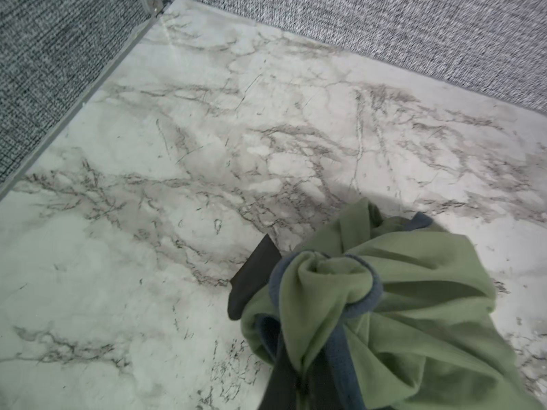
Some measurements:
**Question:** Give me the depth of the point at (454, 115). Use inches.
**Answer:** 13.4 in.

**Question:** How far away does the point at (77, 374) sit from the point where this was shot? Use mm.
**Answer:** Maybe 204 mm.

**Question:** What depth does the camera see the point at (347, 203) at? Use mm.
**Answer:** Looks like 272 mm.

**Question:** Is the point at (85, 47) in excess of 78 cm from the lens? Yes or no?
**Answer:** no

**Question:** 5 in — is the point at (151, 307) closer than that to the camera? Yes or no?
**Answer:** no

